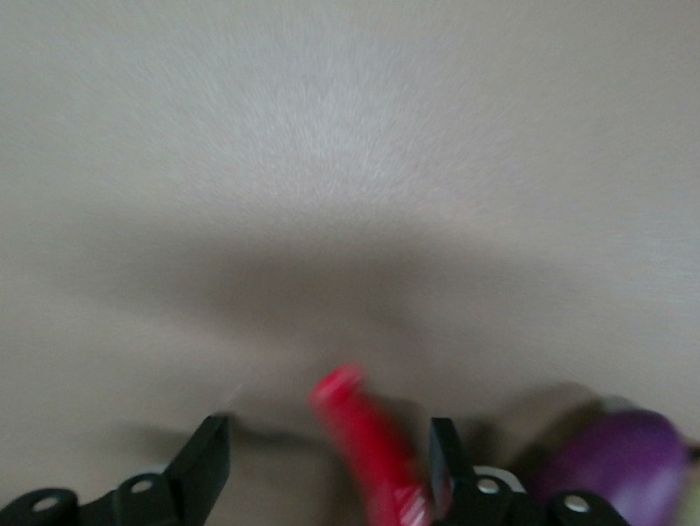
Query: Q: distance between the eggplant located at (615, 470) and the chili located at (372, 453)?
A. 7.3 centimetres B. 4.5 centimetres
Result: A. 7.3 centimetres
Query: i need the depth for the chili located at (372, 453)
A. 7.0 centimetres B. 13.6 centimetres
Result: B. 13.6 centimetres
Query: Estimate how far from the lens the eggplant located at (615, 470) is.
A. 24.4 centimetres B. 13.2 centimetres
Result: B. 13.2 centimetres
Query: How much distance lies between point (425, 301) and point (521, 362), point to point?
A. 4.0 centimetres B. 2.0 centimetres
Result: A. 4.0 centimetres
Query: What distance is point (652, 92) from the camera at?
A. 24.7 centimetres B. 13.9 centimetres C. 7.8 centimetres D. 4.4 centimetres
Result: B. 13.9 centimetres
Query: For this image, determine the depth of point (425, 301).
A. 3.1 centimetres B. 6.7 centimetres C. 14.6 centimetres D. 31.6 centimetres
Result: C. 14.6 centimetres
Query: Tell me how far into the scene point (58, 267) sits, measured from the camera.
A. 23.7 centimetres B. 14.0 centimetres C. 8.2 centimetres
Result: B. 14.0 centimetres
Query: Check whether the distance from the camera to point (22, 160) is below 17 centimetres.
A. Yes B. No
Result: A. Yes
